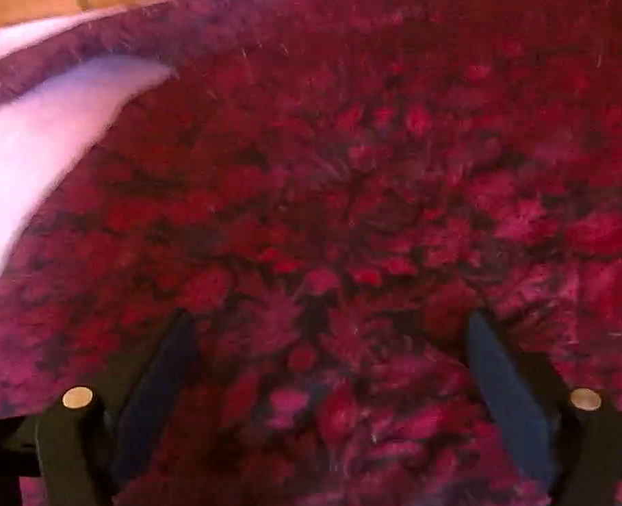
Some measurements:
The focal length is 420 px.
### camera to the spot at x=77, y=88 longer than camera to the spot at x=536, y=424? Reply YES or NO.
YES

### How far into the scene is the spot at x=126, y=410, counting from the camera?
~7.9 cm

### Tell me which of the spot at x=596, y=416 and the spot at x=123, y=371 is more distant from the lens.
the spot at x=123, y=371

### Determine whether the spot at x=15, y=175 or the spot at x=161, y=369 is closer to the camera.
the spot at x=161, y=369

